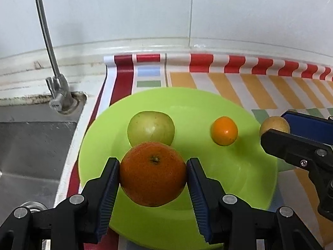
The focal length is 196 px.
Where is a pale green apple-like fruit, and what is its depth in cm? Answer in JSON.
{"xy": [151, 127], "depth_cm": 19.2}
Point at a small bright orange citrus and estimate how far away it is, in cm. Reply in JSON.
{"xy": [224, 131], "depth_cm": 21.0}
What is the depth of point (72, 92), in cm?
33.0
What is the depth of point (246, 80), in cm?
33.9
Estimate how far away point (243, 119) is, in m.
0.24
